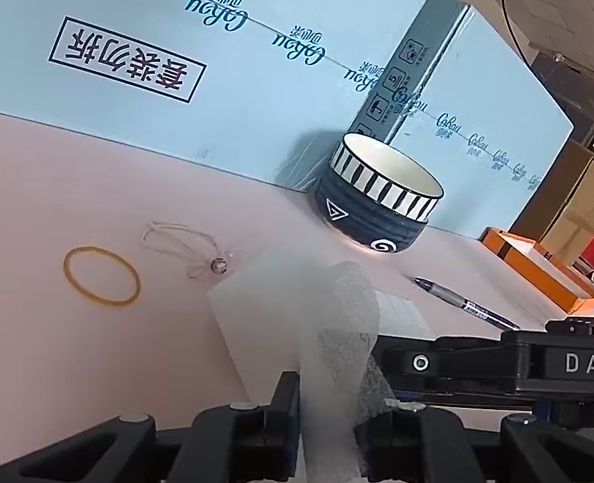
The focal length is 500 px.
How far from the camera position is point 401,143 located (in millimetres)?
582

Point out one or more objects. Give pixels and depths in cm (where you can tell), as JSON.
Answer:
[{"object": "striped dark-blue ceramic bowl", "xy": [379, 204], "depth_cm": 44.1}, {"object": "white translucent plastic shopping bag", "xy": [322, 338]}]

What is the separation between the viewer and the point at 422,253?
573 millimetres

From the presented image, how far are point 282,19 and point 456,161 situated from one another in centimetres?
35.8

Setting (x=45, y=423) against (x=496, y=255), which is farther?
(x=496, y=255)

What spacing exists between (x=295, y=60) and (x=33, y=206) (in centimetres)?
27.8

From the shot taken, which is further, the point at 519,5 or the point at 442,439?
the point at 519,5

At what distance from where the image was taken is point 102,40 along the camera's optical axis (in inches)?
13.73

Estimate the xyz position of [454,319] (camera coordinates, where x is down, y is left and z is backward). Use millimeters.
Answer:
(70, -142, -437)

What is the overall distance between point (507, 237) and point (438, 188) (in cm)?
45.5

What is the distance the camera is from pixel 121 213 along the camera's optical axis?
11.89 inches

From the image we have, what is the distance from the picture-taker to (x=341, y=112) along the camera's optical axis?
503 millimetres

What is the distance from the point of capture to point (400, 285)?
439 millimetres

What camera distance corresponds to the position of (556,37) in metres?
5.086

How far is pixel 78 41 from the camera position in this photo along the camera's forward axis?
339 millimetres

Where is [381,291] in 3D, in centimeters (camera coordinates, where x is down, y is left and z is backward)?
(4.0, -6.9, -40.5)

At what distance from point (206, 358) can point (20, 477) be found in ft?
0.529

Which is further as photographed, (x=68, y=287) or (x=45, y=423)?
(x=68, y=287)
